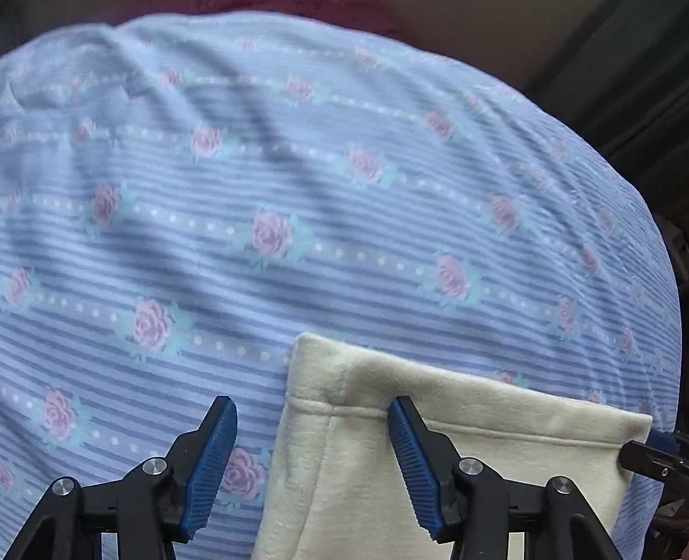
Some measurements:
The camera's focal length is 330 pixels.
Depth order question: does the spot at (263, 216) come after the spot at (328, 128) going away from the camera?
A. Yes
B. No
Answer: B. No
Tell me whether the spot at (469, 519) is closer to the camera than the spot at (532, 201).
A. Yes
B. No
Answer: A. Yes
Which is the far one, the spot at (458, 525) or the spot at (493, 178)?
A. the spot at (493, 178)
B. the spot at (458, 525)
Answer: A. the spot at (493, 178)
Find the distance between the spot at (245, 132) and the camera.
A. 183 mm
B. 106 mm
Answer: A. 183 mm
